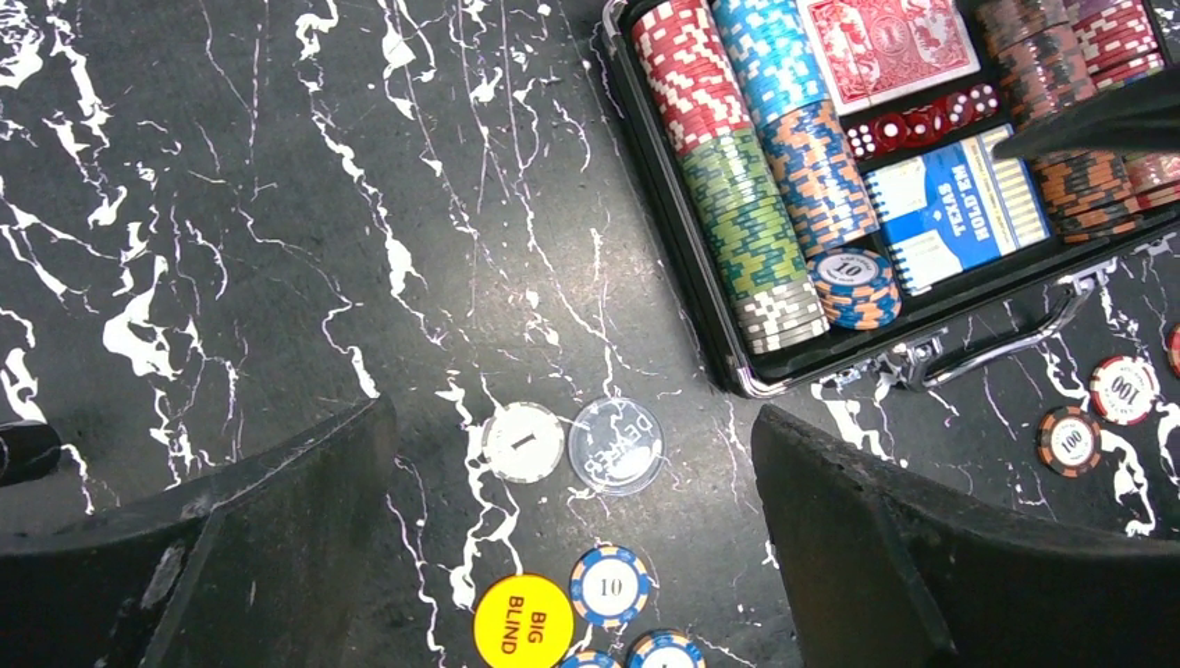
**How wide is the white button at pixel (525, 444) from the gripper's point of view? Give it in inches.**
1.6 inches.

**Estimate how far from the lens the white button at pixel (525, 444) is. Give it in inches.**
11.7 inches.

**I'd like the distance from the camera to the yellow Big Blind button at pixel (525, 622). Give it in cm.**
29.5 centimeters.

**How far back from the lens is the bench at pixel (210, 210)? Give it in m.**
0.288 meters.

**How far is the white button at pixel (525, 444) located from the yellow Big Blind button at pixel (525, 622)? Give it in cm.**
8.8 centimeters.

